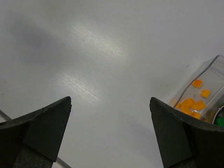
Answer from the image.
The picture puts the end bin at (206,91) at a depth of 12.5 inches.
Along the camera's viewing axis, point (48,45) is 15.3 inches out.
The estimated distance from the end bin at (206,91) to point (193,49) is 4.1 inches.
